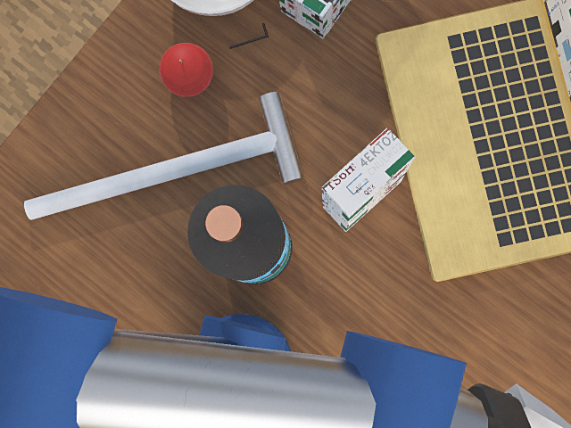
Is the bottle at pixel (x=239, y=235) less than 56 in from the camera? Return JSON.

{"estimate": true}

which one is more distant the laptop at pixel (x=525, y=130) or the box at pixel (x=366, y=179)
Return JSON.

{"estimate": "laptop"}

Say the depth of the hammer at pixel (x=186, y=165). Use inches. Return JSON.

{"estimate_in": 39.1}

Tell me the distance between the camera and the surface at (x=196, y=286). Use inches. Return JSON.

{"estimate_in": 39.4}

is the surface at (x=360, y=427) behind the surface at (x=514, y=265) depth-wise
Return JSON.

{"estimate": false}

